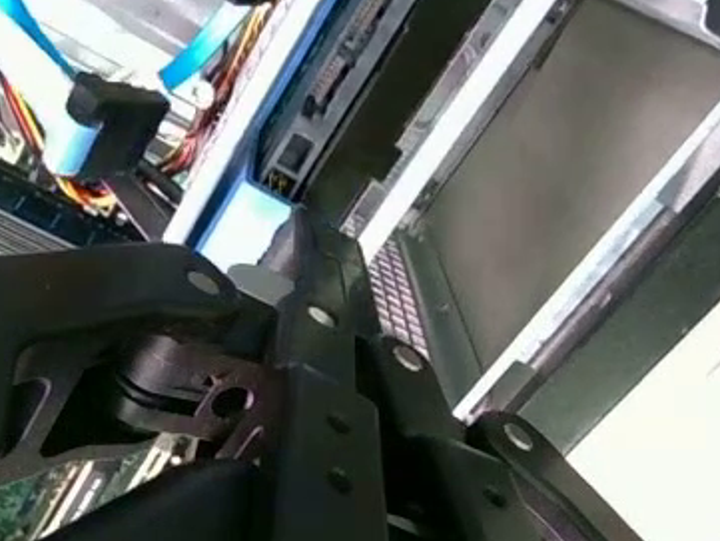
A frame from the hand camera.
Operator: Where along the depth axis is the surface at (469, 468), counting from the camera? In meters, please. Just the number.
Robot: 0.099
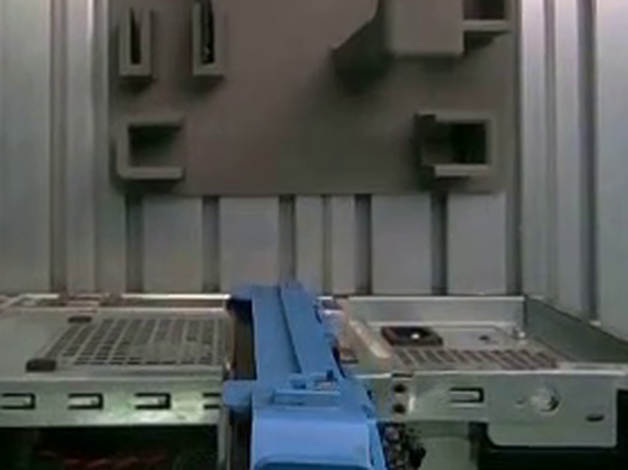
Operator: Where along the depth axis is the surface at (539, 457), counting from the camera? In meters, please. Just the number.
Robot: 0.318
